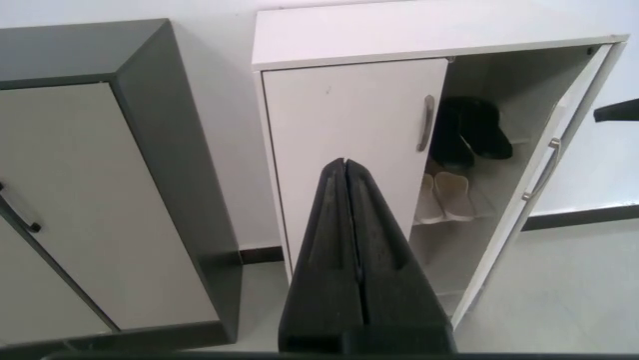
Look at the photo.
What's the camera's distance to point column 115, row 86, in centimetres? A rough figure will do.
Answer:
42
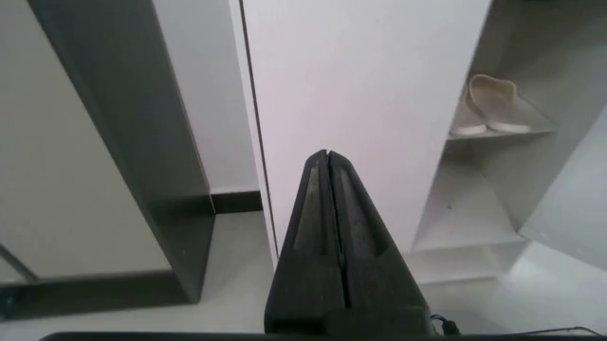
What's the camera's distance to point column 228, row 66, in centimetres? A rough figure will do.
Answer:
62
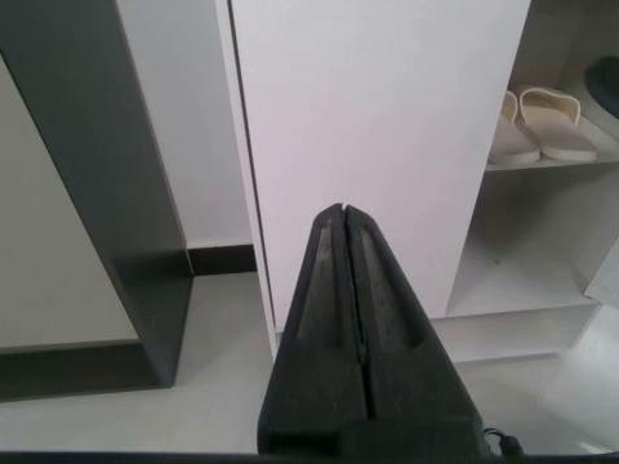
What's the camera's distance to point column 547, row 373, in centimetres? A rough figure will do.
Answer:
70
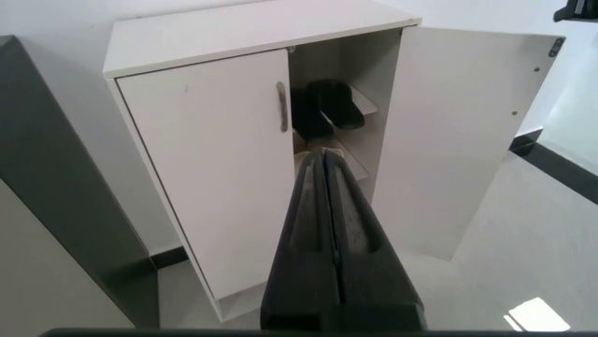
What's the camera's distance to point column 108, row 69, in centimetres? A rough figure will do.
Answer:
41
